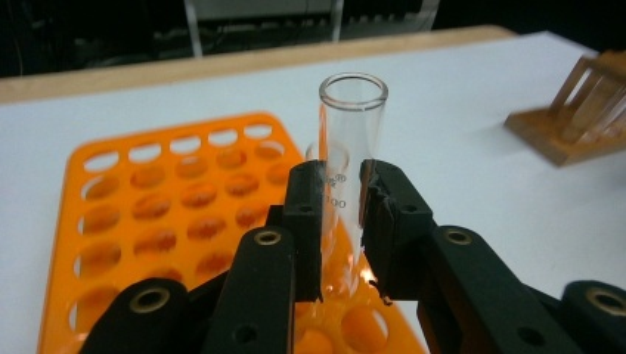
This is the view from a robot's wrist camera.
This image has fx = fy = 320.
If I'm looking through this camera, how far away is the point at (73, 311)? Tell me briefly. It's 119 millimetres away.
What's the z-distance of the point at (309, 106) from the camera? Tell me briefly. It's roughly 319 millimetres from the lens.
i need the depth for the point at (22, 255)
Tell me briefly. That's 182 millimetres.
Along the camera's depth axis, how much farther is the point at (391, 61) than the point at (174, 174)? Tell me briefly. The point at (391, 61) sits 239 millimetres further back.
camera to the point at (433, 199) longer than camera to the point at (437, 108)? No
